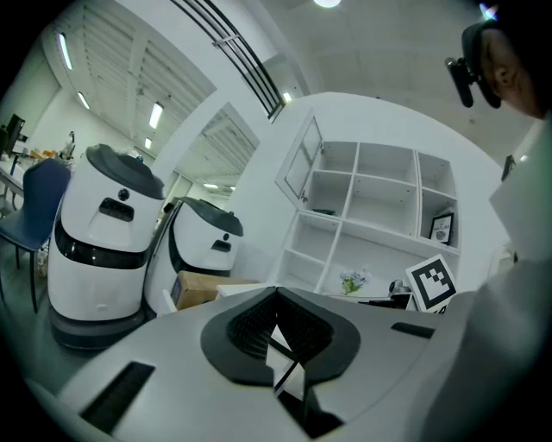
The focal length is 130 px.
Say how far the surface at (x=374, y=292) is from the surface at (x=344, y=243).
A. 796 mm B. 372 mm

B

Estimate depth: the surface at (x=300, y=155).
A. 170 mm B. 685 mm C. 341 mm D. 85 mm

B

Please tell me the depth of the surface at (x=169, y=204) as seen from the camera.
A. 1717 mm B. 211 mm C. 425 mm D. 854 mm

D

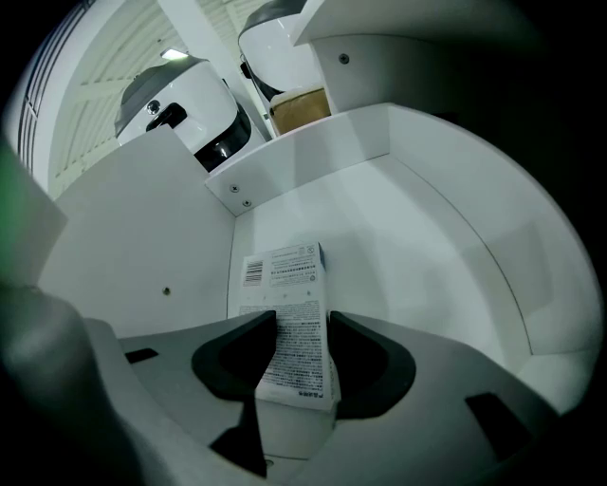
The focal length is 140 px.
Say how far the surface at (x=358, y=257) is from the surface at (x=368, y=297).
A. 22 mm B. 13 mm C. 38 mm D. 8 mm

C

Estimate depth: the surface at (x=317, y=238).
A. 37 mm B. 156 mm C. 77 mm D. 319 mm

B

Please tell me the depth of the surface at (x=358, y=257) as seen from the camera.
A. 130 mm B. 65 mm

A

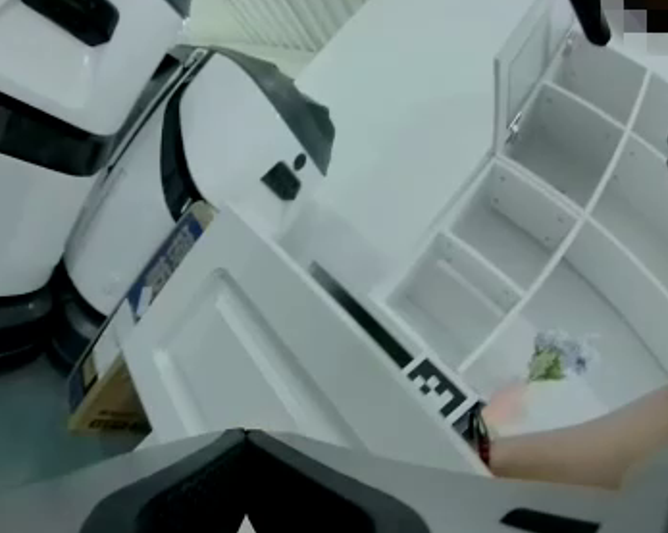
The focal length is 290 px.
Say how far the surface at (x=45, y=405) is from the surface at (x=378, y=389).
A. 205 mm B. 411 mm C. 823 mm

C

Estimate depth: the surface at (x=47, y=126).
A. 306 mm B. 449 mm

A

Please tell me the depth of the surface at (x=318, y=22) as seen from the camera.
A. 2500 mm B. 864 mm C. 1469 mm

A

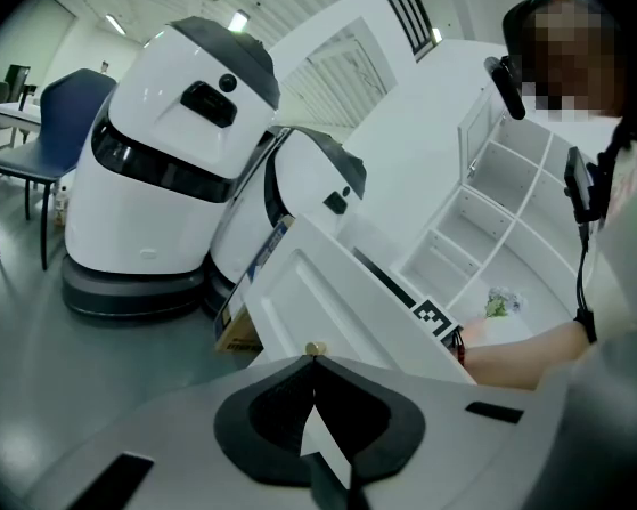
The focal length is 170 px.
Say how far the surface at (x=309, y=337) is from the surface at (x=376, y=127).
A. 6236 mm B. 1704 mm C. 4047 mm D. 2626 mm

B

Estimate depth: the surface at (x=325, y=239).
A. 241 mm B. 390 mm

A

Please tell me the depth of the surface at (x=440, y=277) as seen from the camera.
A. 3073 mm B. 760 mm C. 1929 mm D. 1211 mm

B

